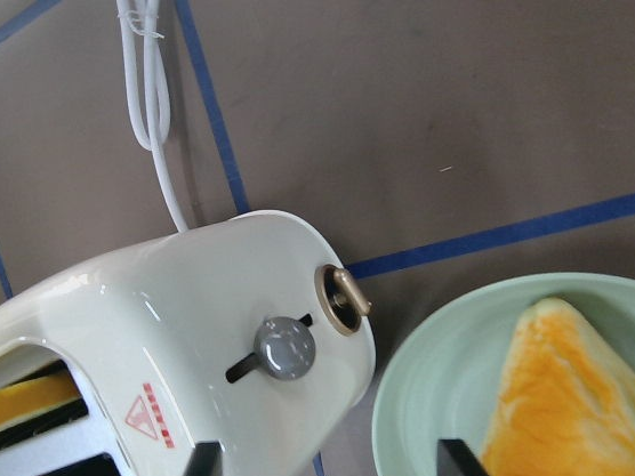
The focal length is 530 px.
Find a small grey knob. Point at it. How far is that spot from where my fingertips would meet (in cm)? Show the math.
Where the fingertips would meet: pixel (328, 465), depth ≈ 16.0 cm
Small grey knob: pixel (284, 341), depth ≈ 19.2 cm
Forward = object depth - fingertip depth = 19.2 - 16.0 = 3.2 cm
Right of the fingertips ≈ -1.3 cm
Down from the fingertips ≈ -3.3 cm
Total distance = √(forward² + right² + down²) = √(3.2² + (-1.3)² + (-3.3)²) = 4.8 cm
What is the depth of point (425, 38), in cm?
27.3
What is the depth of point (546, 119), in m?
0.258
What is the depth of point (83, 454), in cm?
21.3
